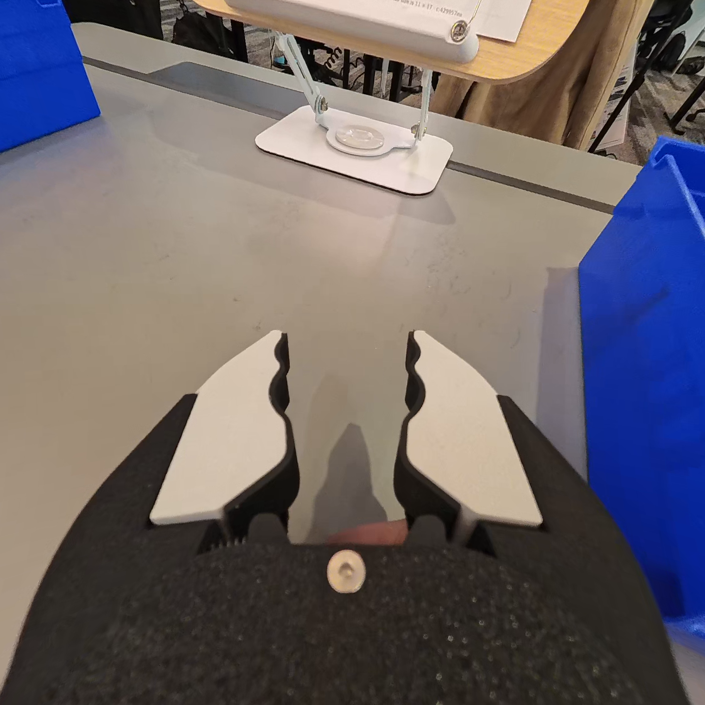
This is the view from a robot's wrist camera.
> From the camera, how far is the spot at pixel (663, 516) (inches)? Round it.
5 in
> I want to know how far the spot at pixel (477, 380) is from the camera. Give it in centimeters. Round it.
10 cm
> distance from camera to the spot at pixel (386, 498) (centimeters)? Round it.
16 cm
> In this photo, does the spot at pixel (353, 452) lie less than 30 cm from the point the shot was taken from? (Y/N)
Y
